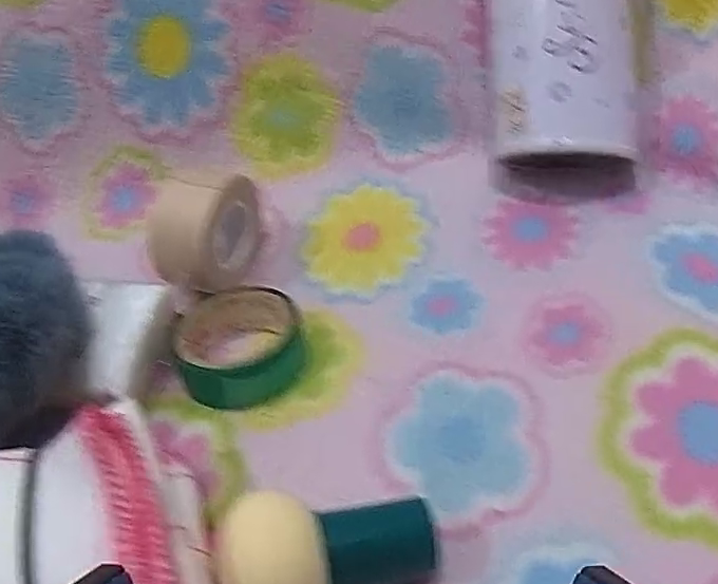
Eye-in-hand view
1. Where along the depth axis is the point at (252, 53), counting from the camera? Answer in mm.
Approximately 354 mm.
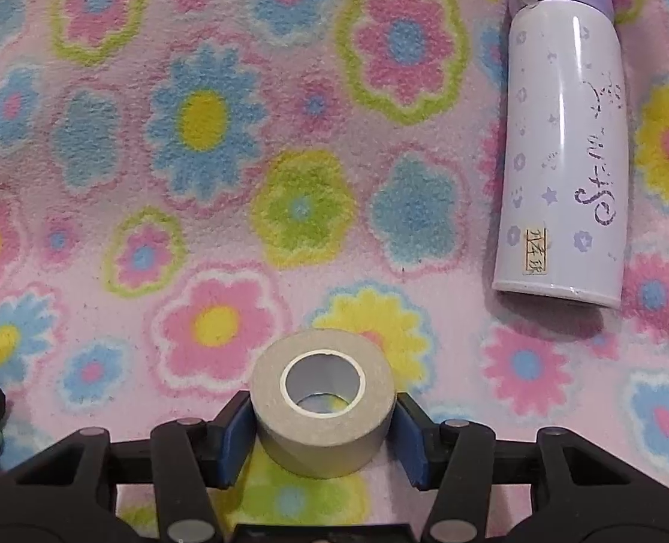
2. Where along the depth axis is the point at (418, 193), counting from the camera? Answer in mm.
Approximately 215 mm.
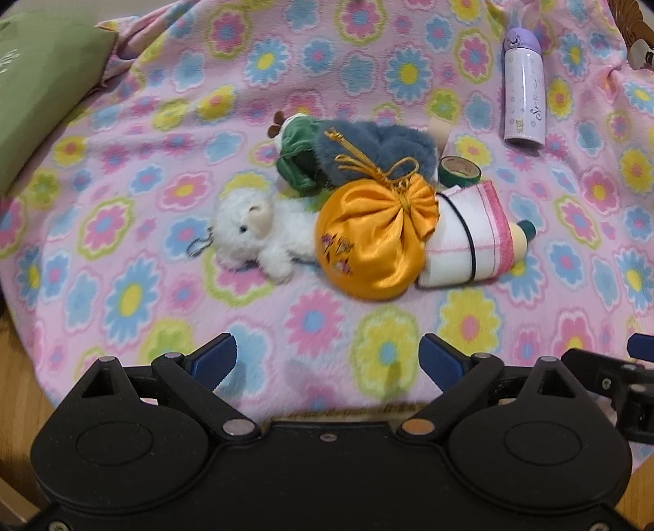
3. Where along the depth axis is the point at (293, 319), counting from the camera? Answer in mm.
Approximately 207 mm.
